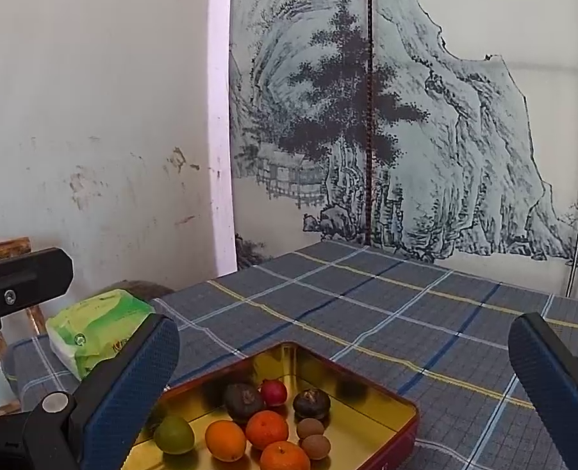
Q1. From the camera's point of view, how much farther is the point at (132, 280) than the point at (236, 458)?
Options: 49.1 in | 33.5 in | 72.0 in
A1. 33.5 in

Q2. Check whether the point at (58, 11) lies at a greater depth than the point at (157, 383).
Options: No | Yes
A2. Yes

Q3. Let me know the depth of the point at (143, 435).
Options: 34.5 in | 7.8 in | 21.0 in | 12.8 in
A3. 12.8 in

